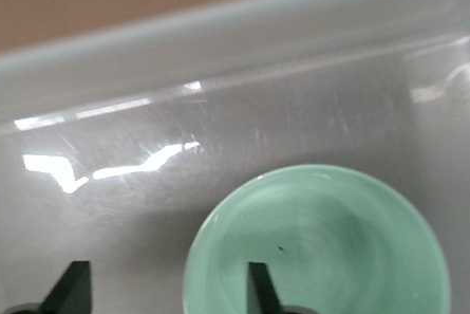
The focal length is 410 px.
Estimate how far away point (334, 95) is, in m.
0.23
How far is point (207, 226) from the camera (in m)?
0.23
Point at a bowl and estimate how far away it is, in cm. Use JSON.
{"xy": [316, 271], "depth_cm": 23.4}
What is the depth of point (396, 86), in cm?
22.8
